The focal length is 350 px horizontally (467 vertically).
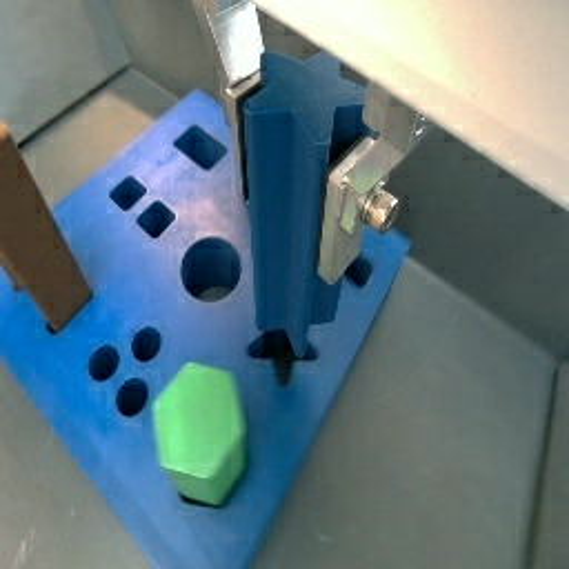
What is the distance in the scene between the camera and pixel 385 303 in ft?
1.005

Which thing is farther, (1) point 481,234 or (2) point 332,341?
(1) point 481,234

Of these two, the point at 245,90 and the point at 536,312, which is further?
the point at 536,312

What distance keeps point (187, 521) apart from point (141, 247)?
14.4 centimetres

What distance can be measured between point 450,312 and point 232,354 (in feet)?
0.660

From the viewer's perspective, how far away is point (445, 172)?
0.909 feet

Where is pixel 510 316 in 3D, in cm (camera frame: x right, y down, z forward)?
(20.2, 2.1, 29.9)

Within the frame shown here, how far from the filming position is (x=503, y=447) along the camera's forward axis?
0.259m

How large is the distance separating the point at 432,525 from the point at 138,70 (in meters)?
0.466

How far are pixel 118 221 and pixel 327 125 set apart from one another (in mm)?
205

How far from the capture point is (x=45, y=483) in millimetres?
229

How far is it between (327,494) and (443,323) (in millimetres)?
152

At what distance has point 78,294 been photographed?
224 mm

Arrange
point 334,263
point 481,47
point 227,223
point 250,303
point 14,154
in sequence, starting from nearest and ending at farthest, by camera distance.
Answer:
point 481,47 < point 334,263 < point 14,154 < point 250,303 < point 227,223

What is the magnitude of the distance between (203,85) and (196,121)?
7.9 cm

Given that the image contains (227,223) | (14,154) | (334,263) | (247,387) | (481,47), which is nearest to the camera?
(481,47)

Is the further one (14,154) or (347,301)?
(347,301)

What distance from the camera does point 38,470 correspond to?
23.2cm

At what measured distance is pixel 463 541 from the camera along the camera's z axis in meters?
0.231

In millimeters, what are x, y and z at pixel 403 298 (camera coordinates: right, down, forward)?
(112, 10, 309)

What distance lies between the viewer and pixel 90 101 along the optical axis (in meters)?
0.398

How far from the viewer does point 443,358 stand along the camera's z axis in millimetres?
287

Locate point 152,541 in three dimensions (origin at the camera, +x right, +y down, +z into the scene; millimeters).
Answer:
(-64, 99, 176)
